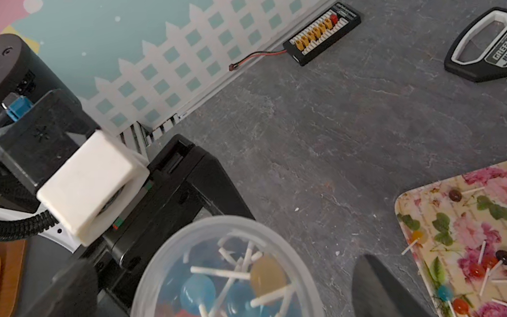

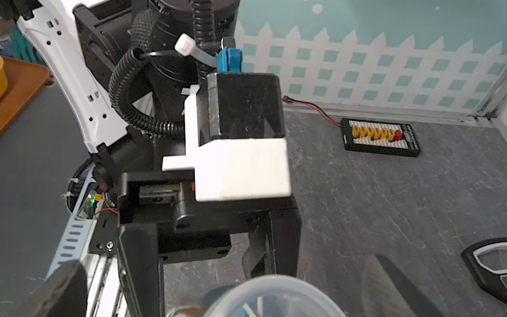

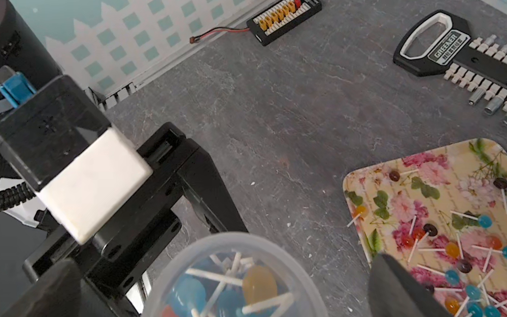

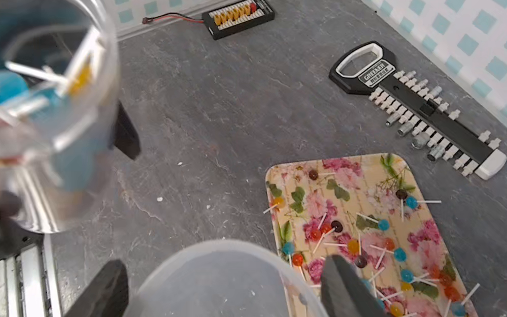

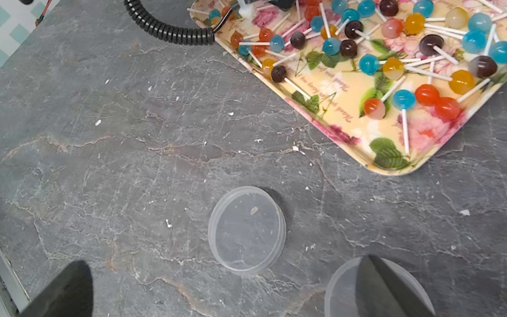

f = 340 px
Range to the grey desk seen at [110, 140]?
Approx. 36 centimetres
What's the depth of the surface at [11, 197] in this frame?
Approx. 38 centimetres
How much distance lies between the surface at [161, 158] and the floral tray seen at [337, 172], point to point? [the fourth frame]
Approx. 27 centimetres
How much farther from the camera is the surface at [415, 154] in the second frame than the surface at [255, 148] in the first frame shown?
10 centimetres
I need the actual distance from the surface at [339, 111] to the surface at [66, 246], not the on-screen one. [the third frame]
Approx. 48 centimetres
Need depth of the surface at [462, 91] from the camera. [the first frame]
Approx. 53 centimetres
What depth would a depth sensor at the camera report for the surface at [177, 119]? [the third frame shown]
Approx. 64 centimetres
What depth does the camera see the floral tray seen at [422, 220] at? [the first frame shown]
Approx. 48 centimetres
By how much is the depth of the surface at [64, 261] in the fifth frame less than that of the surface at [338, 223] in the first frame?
20 centimetres
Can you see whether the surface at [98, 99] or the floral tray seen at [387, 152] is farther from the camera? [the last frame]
The surface at [98, 99]
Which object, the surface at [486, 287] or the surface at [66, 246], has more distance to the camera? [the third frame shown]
The surface at [486, 287]
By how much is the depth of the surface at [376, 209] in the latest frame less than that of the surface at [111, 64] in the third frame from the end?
47 centimetres
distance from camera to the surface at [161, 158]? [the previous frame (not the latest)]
Approx. 54 centimetres
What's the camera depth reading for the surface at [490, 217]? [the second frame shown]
Approx. 67 centimetres
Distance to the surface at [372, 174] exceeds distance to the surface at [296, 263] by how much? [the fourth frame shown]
Approx. 7 centimetres
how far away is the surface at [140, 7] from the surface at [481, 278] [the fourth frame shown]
Approx. 74 centimetres
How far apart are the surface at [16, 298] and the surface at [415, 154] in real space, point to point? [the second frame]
Approx. 72 centimetres
